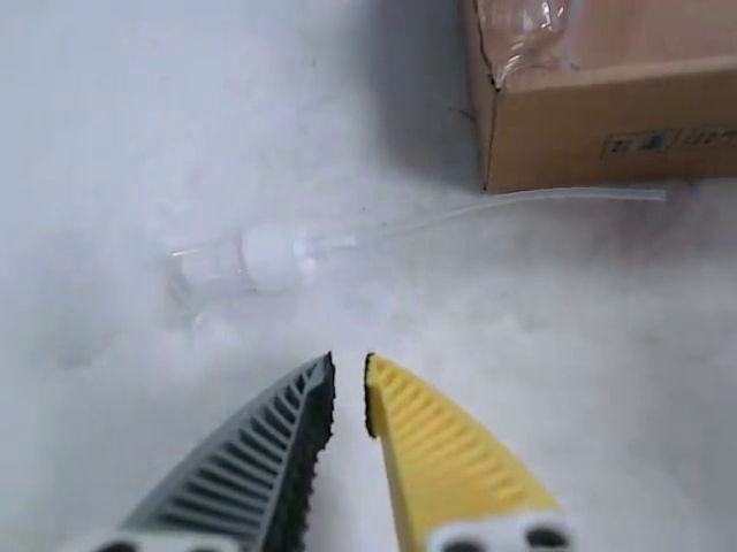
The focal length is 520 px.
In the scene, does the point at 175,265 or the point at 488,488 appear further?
the point at 175,265

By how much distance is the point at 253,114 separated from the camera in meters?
0.200

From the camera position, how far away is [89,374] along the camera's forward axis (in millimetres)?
170

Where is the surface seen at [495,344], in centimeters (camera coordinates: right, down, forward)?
(3.8, 2.0, 15.8)

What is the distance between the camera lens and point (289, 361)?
164 mm

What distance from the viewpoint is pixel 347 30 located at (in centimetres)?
20.9

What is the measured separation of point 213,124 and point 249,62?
0.031m

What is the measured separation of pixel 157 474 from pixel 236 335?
0.153ft

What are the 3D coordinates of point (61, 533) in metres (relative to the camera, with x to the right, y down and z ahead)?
(-0.090, 0.075, 0.152)

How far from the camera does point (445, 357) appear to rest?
15.9cm

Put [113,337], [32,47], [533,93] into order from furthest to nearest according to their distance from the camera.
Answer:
[32,47]
[113,337]
[533,93]

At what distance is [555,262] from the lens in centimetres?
16.5

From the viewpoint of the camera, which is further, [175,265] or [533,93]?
[175,265]

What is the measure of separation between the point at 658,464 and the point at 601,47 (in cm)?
14.0

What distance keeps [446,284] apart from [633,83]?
0.075 m

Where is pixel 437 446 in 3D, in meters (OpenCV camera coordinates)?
(0.013, 0.032, 0.098)

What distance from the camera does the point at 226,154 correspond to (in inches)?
7.68

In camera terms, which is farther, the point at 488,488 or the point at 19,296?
the point at 19,296

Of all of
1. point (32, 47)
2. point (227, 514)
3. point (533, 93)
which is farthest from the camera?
point (32, 47)

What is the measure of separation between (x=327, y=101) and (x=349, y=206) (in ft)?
0.152

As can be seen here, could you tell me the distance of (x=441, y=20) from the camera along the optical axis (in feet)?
0.672

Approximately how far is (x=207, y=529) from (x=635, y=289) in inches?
5.36

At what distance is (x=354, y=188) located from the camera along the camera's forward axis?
7.21 inches
